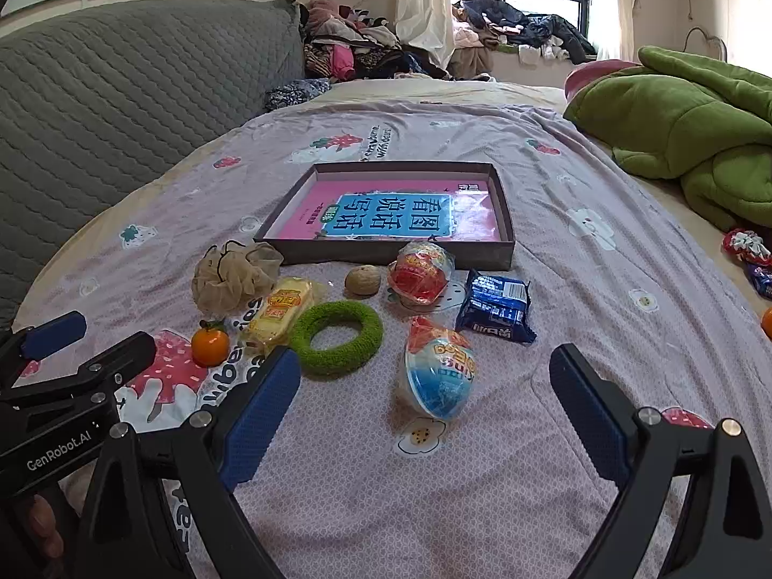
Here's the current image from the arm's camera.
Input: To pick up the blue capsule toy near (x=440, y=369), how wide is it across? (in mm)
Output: 45mm.
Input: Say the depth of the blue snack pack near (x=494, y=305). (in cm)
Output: 27.4cm.
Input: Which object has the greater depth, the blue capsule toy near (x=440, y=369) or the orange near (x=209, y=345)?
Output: The orange.
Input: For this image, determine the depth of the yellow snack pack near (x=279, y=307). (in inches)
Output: 10.6in.
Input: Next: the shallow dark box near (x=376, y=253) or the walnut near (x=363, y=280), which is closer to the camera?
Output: The walnut.
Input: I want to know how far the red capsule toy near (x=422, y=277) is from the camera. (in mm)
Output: 278mm.
